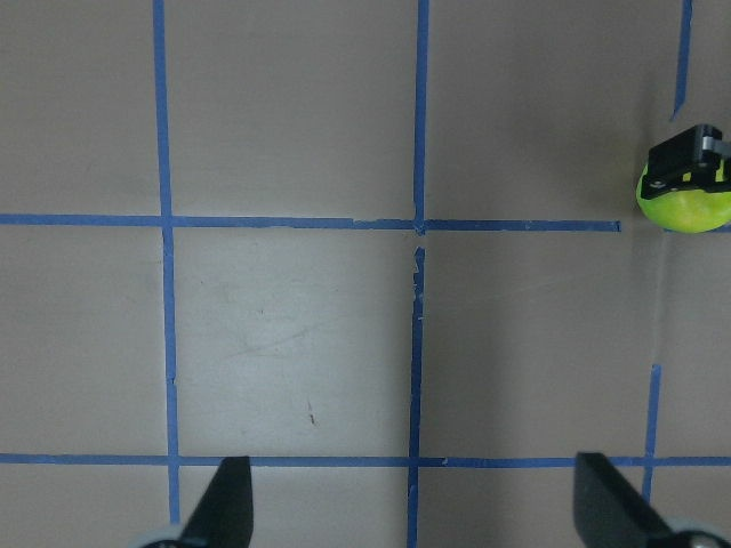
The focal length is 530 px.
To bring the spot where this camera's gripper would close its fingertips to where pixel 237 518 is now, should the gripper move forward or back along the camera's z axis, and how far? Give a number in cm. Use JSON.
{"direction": "back", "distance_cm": 2.9}

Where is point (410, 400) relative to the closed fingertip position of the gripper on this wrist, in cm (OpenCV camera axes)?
(2.9, 6.6, 36.8)

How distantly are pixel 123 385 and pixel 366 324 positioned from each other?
0.246 m

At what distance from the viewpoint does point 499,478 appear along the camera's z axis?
539mm

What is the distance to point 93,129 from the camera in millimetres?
490

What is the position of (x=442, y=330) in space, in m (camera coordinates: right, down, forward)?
(0.073, 0.053, 0.519)

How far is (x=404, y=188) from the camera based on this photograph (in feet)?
1.645

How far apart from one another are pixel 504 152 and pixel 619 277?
16.7 centimetres

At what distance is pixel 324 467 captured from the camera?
21.07 inches

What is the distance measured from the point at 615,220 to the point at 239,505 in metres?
0.474

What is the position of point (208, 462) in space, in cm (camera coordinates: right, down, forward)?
(-16.1, 18.8, 53.3)

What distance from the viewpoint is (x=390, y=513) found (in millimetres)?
542

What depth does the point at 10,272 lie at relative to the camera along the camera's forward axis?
1.659 ft

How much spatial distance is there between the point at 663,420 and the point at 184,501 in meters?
0.491

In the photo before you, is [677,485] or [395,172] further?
[677,485]

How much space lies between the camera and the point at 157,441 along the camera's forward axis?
52.9cm

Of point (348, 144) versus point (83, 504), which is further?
point (83, 504)

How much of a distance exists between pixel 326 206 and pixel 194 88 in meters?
0.161

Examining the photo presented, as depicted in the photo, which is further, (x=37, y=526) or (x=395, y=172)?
(x=37, y=526)

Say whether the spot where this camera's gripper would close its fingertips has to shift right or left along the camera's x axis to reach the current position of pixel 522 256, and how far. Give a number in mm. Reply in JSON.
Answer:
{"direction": "right", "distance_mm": 136}

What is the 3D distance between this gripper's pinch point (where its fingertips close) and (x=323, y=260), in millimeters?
361

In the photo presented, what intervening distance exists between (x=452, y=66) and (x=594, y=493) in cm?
43.5

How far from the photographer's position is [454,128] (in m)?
0.495

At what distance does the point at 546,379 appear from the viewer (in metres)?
0.527

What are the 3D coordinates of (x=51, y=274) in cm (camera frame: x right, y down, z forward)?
(-30.3, -0.2, 50.6)
